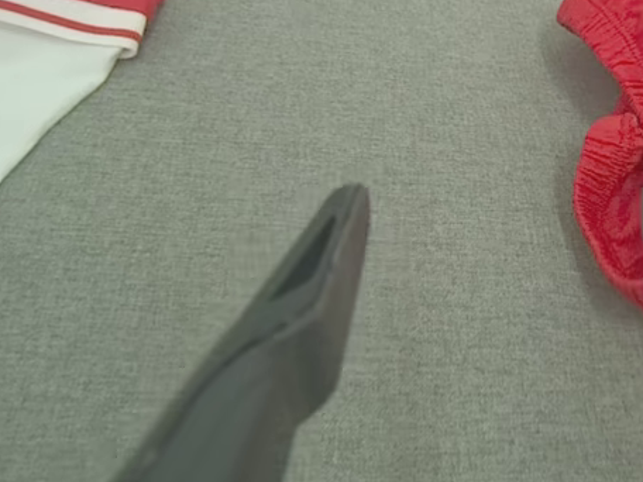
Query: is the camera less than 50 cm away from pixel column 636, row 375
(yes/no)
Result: yes
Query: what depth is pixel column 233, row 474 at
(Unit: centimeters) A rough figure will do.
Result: 7 cm or so.
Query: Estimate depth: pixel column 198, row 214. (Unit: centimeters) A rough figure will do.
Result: Somewhere near 24 cm.
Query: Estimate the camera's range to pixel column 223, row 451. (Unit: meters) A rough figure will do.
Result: Estimated at 0.07 m.
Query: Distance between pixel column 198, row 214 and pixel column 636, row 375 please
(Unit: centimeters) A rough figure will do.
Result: Best guess: 15 cm.
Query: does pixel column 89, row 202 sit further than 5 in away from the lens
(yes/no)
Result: yes
